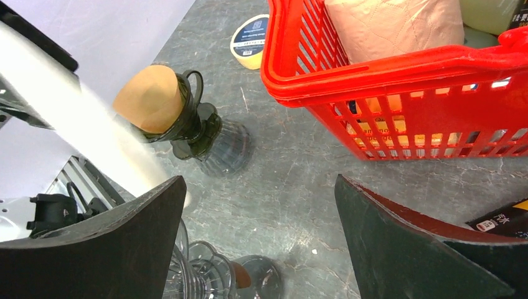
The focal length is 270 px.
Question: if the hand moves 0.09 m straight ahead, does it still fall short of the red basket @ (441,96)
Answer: No

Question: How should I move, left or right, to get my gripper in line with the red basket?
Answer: Right

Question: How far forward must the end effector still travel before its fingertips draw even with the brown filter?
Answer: 0.175 m

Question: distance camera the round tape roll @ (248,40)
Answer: 0.530 m

